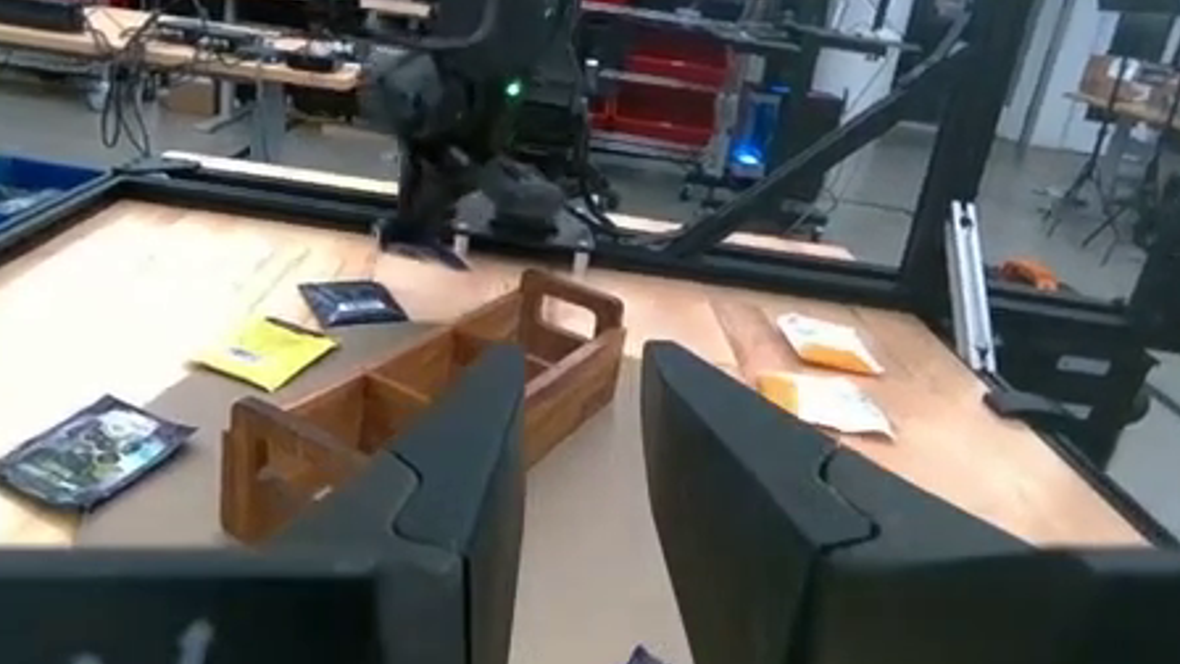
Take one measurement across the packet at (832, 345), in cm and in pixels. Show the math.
Actual span ≈ 7.0 cm
Edge pixels: (783, 333), (872, 355)
Apparent span = √((872 - 783)² + (355 - 333)²) = 92 px
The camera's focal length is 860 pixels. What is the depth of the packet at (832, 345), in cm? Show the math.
Distance from the camera = focal length · actual span / apparent span = 860 · 7.0 / 92 = 65.4 cm
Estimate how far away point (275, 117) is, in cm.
235.2
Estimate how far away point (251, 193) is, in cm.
77.9
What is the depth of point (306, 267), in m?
0.674
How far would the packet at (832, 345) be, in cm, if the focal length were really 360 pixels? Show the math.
Distance from the camera = focal length · actual span / apparent span = 360 · 7.0 / 92 = 27.4 cm
